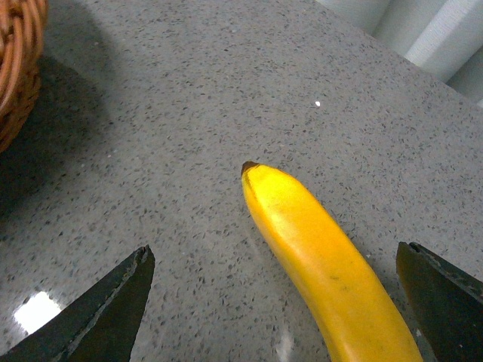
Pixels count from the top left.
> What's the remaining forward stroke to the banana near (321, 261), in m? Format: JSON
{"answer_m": 0.028}
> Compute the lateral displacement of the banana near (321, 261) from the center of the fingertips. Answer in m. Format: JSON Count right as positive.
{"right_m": 0.029}
